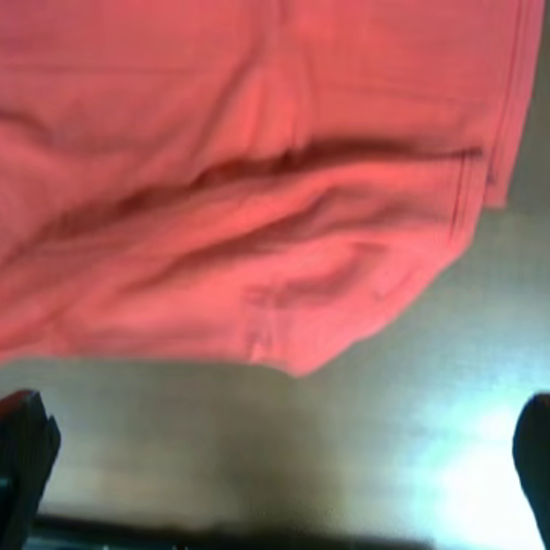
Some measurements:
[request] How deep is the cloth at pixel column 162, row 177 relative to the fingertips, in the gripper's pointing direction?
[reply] Something like 30.8 centimetres.
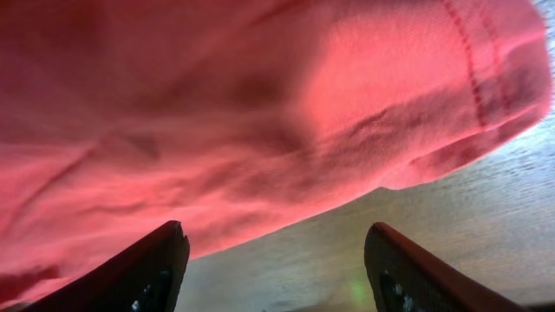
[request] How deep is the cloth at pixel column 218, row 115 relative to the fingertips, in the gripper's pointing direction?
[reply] Something like 5.7 centimetres.
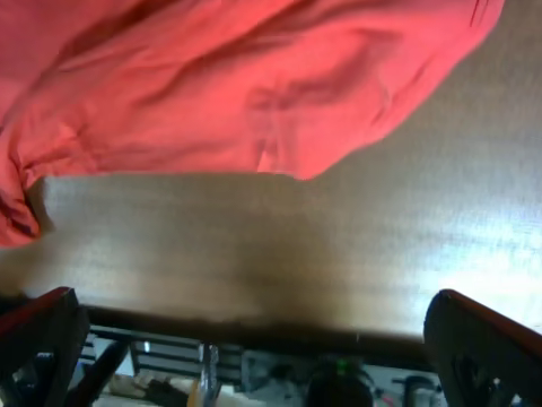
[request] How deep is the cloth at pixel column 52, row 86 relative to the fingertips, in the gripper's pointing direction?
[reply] Something like 25.0 centimetres.
